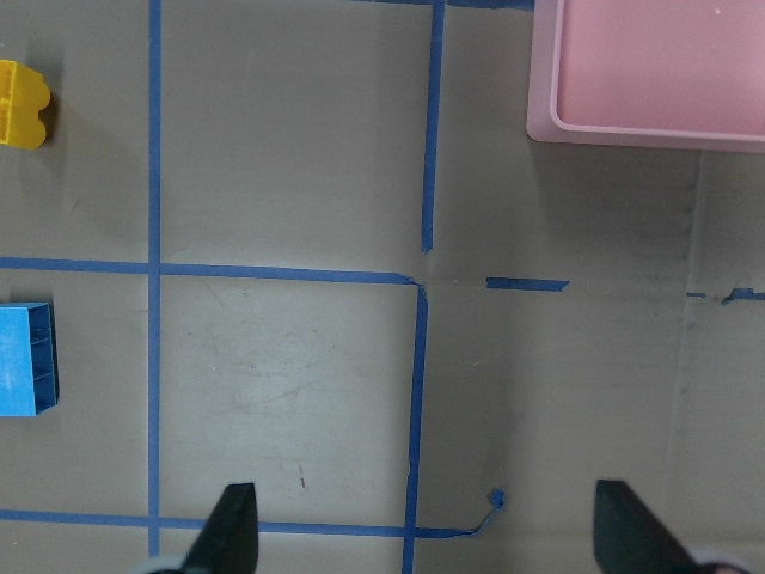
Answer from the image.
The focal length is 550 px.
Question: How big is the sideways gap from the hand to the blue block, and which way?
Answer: 31.8cm to the left

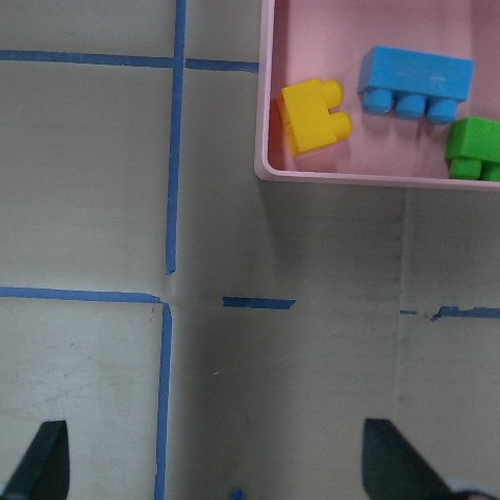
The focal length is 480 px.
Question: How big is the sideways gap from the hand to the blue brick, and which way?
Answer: 21.3cm to the right

